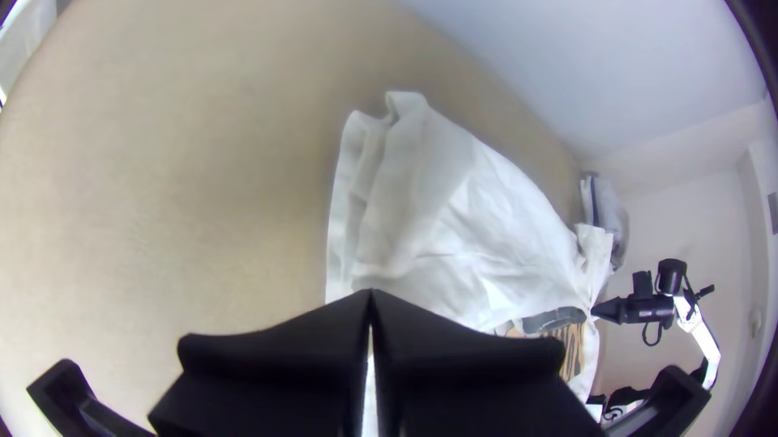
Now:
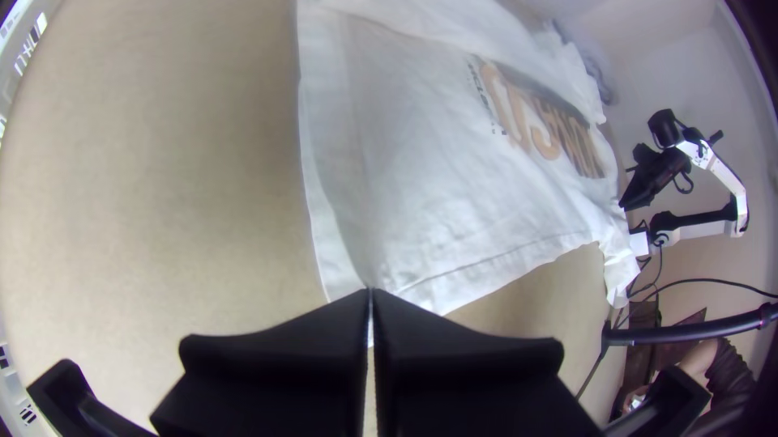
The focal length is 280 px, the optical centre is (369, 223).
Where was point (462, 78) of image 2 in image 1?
hidden
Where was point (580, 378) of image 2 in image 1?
out of view
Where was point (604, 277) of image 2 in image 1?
out of view
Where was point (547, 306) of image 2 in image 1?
out of view
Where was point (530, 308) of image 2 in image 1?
out of view
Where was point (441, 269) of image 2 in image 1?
out of view
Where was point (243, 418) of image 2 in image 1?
on the gripper
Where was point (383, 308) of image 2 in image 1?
on the gripper
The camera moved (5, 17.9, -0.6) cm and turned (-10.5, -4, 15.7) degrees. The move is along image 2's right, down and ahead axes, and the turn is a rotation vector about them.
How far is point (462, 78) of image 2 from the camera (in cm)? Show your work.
In image 1: hidden, so can't triangulate
Depth by eye ≈ 21.5 cm
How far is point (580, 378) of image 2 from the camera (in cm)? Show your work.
In image 1: out of view, so can't triangulate
Depth by eye ≈ 24.4 cm
